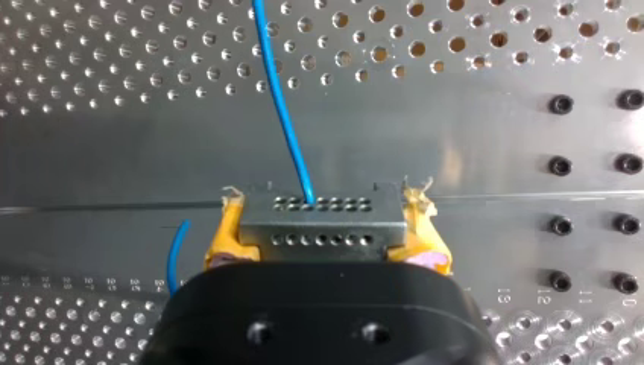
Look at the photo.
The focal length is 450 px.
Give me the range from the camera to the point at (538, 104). About 22.7 centimeters.
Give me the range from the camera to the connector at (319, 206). About 13.3 centimeters.
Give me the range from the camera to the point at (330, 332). About 7.6 centimeters.
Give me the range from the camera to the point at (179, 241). About 30.0 centimeters.
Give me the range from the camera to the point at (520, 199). About 23.7 centimeters.
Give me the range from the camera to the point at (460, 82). About 23.5 centimeters.
